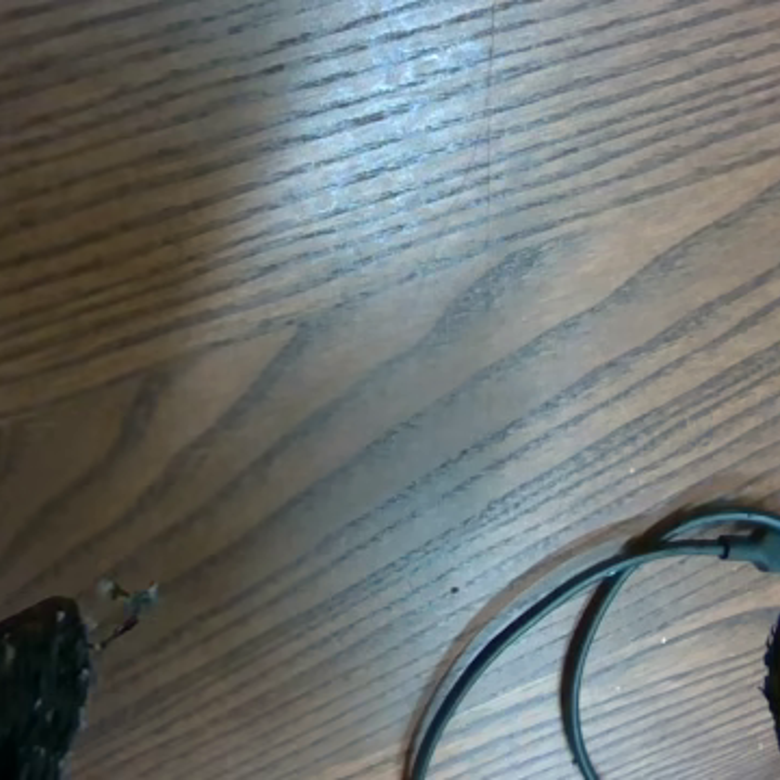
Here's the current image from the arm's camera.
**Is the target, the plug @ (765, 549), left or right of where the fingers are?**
Right.

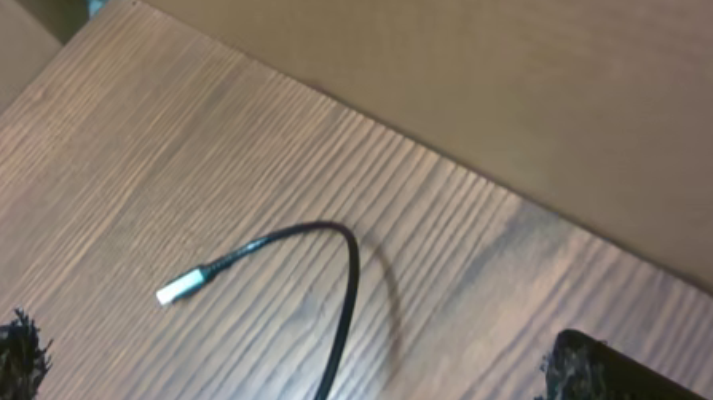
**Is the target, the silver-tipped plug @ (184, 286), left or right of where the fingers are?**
Left.

